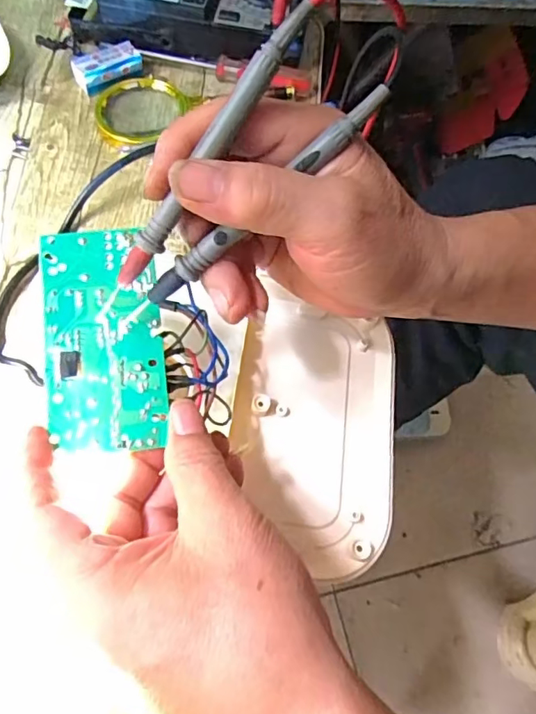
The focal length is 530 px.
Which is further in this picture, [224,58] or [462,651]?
[462,651]

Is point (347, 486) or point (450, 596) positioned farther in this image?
point (450, 596)

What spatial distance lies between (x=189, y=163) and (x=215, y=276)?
5.1cm

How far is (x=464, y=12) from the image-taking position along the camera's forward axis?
0.541 metres

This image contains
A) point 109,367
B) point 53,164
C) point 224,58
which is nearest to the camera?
point 109,367

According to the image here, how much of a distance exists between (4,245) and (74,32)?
0.208m

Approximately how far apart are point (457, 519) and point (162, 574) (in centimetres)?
68.0

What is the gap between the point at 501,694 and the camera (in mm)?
691

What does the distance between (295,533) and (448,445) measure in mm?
607

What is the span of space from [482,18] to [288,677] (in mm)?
640

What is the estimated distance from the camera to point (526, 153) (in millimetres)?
943

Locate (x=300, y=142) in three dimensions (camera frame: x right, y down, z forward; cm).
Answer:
(1.3, -8.7, 21.2)

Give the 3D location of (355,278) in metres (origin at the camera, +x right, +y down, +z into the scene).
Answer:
(0.036, -0.033, 0.219)

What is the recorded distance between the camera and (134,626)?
0.586ft

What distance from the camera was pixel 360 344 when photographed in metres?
0.326

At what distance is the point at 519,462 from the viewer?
2.734 feet

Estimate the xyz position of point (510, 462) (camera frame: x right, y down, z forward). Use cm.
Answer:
(36.4, 15.7, 83.2)

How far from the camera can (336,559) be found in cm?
27.7

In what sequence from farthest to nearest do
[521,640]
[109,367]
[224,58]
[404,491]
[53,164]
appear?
[404,491] > [521,640] > [224,58] > [53,164] > [109,367]

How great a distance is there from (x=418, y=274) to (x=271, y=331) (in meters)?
0.112

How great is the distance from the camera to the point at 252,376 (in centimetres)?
31.2

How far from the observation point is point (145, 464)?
0.246 meters

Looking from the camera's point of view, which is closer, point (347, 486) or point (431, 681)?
point (347, 486)
